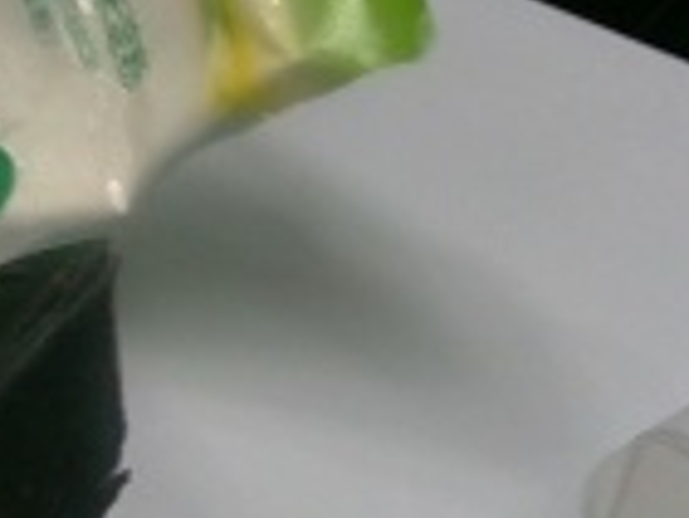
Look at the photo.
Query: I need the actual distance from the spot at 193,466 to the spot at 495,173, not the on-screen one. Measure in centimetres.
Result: 22
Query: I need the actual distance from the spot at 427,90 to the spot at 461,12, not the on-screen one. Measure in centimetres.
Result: 13
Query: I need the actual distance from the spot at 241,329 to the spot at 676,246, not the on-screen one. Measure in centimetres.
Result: 19
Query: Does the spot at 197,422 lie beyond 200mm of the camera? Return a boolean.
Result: true
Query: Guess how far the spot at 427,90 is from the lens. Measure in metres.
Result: 0.54
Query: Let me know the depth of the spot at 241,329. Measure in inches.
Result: 14
